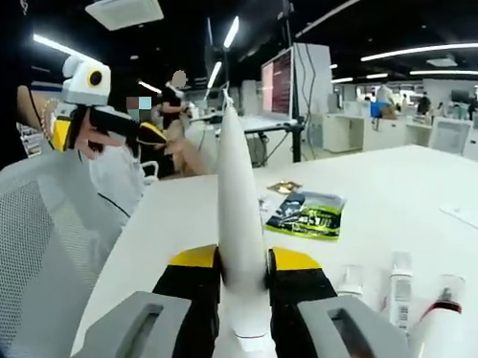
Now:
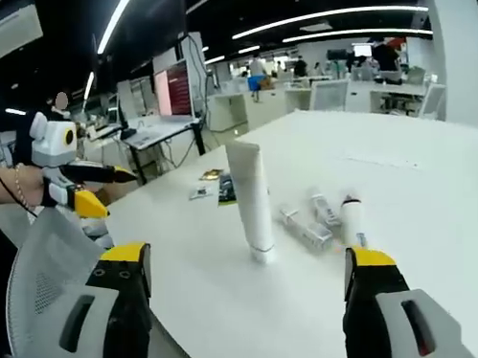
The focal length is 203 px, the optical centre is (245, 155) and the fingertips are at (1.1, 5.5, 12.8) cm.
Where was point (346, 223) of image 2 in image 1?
[420, 340]
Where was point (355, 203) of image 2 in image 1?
[452, 312]
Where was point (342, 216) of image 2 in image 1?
[419, 328]
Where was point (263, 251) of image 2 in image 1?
[243, 337]
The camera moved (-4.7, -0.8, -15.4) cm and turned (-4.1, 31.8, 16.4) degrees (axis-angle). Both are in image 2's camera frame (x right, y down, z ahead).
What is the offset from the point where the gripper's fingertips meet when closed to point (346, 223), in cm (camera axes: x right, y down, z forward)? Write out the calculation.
Same point in image 1: (420, 340)
Lens distortion: too large to triangulate
Estimated depth: about 26.9 cm
Right of the camera: about 15.4 cm
Down from the camera: about 10.5 cm
From the fingertips = (right, down, depth) - fingertips = (15.4, 10.5, 26.9) - (1.1, 5.5, 12.8) = (14.3, 5.0, 14.1) cm
Between the fingers? no
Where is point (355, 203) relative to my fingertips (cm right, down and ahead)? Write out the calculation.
Same point in image 1: (452, 312)
Lens distortion: too large to triangulate
Estimated depth: about 29.5 cm
Right of the camera: about 18.4 cm
Down from the camera: about 8.1 cm
From the fingertips = (right, down, depth) - fingertips = (18.4, 8.1, 29.5) - (1.1, 5.5, 12.8) = (17.3, 2.6, 16.7) cm
Between the fingers? no
